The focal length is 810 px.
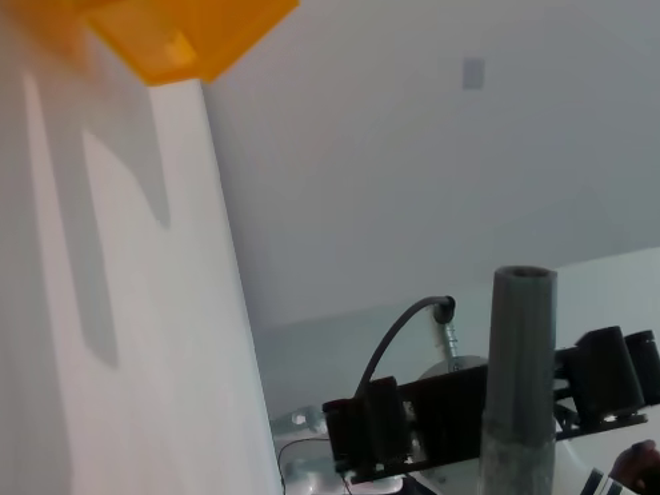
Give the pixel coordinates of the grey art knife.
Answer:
[515,416]

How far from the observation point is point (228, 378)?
629mm

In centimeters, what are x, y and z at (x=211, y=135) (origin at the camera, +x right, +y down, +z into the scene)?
(-11.6, -11.0, 78.9)

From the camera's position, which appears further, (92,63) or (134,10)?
(92,63)

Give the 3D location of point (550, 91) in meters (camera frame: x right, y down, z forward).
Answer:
(0.208, -0.148, 0.781)

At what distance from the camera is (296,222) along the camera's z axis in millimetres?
791

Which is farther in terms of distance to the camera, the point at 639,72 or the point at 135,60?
the point at 639,72

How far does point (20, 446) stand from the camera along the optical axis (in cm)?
27.9

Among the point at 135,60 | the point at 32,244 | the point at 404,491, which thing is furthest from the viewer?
the point at 404,491

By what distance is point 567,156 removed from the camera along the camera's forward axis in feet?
2.56

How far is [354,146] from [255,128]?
0.321 ft

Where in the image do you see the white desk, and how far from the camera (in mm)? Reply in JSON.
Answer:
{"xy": [16, 323], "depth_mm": 295}

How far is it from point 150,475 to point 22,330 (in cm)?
13.8

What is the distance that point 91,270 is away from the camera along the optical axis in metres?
0.38

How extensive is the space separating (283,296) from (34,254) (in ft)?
1.57

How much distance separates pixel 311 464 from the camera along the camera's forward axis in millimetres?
1764

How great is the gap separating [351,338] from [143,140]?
1.29m

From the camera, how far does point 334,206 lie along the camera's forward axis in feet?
2.59

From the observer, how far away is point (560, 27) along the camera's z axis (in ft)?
2.56
